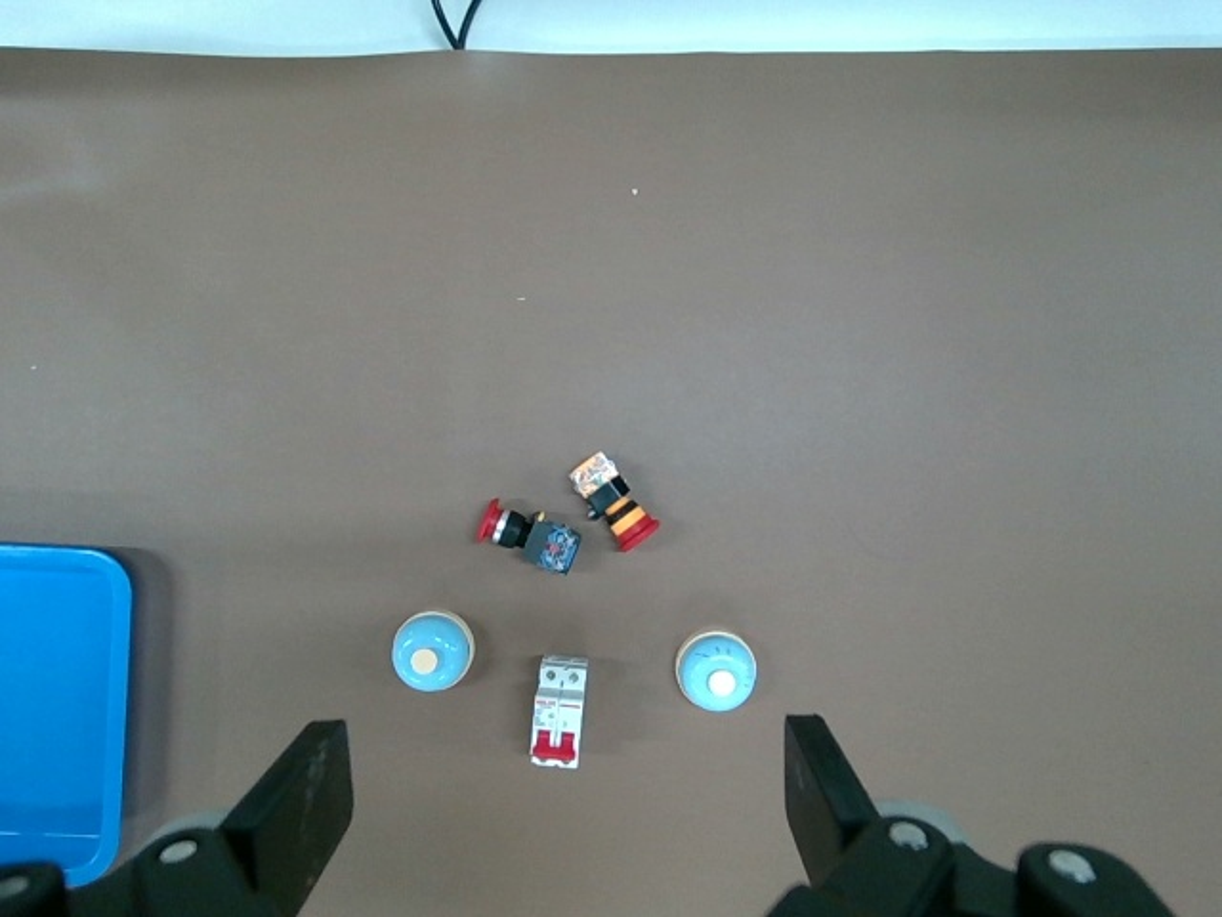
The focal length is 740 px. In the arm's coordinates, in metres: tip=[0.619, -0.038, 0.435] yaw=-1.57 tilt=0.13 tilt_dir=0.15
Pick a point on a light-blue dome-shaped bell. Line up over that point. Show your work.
Light-blue dome-shaped bell: at (434, 644)
Spot straight below the gripper: (608, 543)
Gap right in the picture ≈ -0.134 m
Gap up in the picture ≈ -0.072 m
Picture right, in the arm's axes = (cos(yaw), sin(yaw)) = (cos(-1.57), sin(-1.57)) = (0.001, -1.000)
Picture up, in the arm's axes = (-sin(yaw), cos(yaw)) = (1.000, 0.001)
Move = gap right × picture right + gap up × picture up = -0.134 × (0.001, -1.000) + (-0.072) × (1.000, 0.001) = (-0.072, 0.134) m
Goal = tip + move = (0.619, -0.038) + (-0.072, 0.134) = (0.547, 0.096) m
Length of the move = √((-0.072)² + 0.134²) = 0.152 m
Lined up to begin with (within 0.02 m)? 0.152 ≥ 0.02, so no
